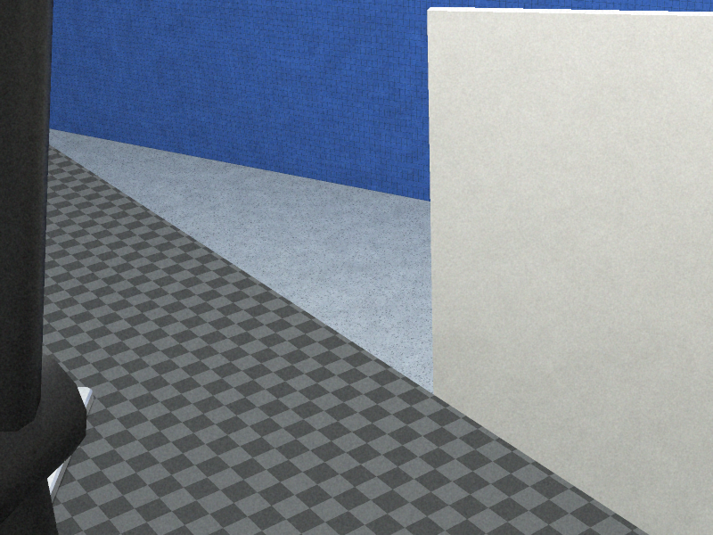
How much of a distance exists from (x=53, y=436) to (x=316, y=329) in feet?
1.684

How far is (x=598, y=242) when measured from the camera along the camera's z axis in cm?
124.9

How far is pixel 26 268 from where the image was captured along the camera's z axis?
54.0 centimetres

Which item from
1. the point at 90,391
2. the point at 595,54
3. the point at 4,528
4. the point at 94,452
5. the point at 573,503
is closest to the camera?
the point at 4,528

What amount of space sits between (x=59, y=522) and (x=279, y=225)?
105.37 inches

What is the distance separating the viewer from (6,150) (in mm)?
499

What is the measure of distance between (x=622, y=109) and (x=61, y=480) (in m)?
0.688

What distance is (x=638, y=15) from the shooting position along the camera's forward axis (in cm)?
113.1

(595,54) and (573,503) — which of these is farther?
(595,54)

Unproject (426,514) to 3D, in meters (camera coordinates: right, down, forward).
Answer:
(0.053, 0.187, 0.833)

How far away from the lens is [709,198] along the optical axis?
119.1cm

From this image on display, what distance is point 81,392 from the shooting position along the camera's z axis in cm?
99.3

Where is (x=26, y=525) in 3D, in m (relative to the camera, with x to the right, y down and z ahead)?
(-0.184, 0.144, 0.614)

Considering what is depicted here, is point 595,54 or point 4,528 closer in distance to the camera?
point 4,528

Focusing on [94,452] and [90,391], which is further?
[90,391]

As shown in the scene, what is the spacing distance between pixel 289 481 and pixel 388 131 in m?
2.801

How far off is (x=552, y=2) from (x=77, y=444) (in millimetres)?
2724

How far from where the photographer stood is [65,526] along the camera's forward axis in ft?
2.755

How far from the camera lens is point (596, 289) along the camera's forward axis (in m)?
1.274

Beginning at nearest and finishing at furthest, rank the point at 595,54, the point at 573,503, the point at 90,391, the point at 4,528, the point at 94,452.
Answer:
1. the point at 4,528
2. the point at 573,503
3. the point at 94,452
4. the point at 90,391
5. the point at 595,54

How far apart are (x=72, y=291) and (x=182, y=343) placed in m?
0.190

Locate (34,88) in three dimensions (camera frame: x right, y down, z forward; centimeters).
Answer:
(-14.5, -8.1, 49.6)

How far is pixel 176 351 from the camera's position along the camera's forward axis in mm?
1077
